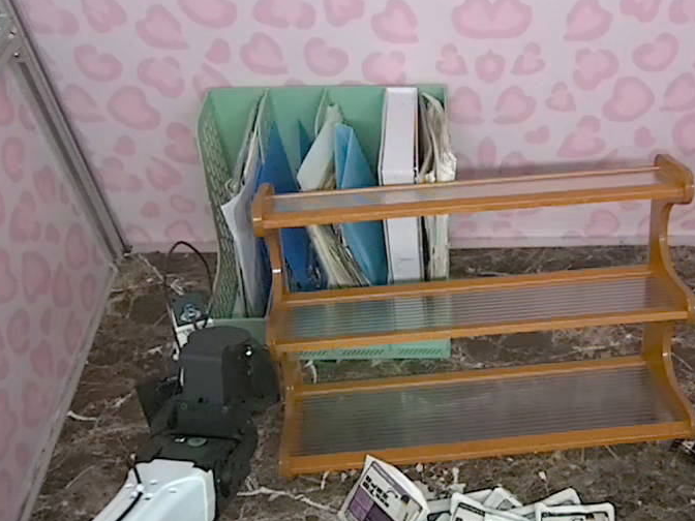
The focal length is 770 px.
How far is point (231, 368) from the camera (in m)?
0.694
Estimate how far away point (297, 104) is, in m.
1.057
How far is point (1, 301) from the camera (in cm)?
98.1
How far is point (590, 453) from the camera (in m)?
1.000
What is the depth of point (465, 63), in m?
1.045
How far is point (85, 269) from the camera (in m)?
1.210
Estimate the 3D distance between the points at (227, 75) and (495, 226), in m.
0.472
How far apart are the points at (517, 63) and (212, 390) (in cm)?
62.2
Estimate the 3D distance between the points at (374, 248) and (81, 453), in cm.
46.8
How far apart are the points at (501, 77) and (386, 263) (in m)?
0.298
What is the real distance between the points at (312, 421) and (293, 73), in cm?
47.2
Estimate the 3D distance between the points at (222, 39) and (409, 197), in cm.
32.7
